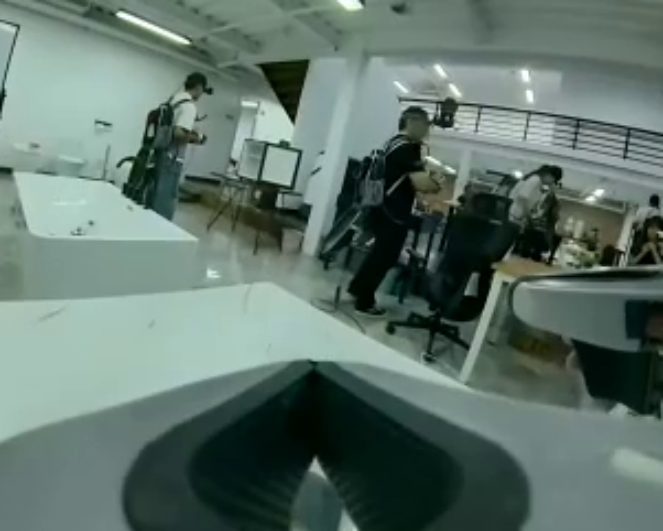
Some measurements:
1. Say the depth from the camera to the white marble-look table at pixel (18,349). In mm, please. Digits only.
301
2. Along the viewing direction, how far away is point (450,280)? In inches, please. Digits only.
85.1
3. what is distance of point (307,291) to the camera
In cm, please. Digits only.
302.1
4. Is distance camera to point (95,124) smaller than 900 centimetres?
Yes
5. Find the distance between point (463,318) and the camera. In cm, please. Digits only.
220.2
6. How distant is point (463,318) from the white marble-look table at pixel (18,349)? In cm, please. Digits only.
228.4
